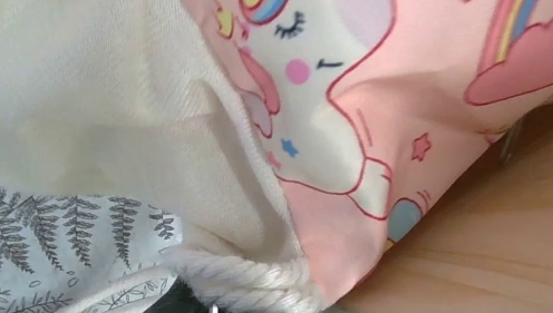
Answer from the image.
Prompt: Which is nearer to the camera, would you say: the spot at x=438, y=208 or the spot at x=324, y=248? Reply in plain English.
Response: Of the spot at x=438, y=208 and the spot at x=324, y=248, the one in front from the camera's view is the spot at x=324, y=248.

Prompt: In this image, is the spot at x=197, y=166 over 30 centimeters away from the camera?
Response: no

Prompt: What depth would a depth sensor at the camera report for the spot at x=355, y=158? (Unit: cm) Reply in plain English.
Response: The spot at x=355, y=158 lies at roughly 10.1 centimeters from the camera.

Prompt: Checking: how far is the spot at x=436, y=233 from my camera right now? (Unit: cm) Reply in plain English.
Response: The spot at x=436, y=233 sits 11.9 centimeters from the camera.

